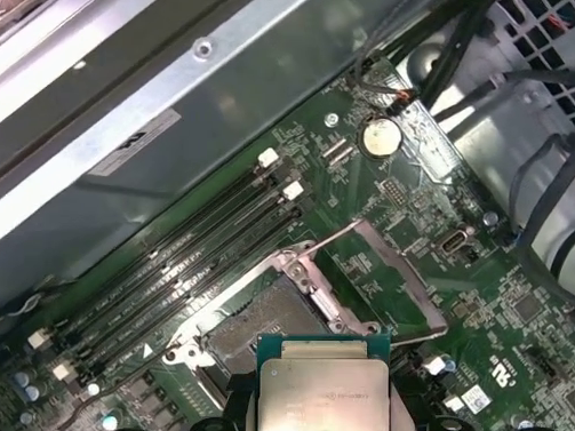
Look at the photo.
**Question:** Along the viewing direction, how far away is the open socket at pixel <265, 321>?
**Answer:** About 24.1 centimetres

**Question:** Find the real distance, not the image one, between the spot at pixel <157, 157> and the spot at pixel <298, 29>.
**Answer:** About 7.0 centimetres

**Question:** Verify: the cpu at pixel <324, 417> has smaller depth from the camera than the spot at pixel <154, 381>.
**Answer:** Yes

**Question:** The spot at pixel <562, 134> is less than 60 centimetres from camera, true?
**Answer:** Yes

